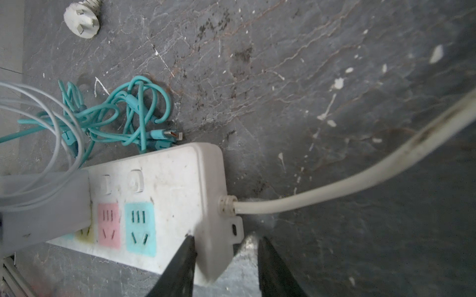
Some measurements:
With x counting up from the image's left edge, would assigning the white plug located at (46,205)'s x to the power strip located at (167,185) by mistake give an x that is too large or too small?
Too small
If this photo were mirrored horizontally, which would appear on the left, the white plug located at (46,205) or the power strip located at (167,185)?
The power strip
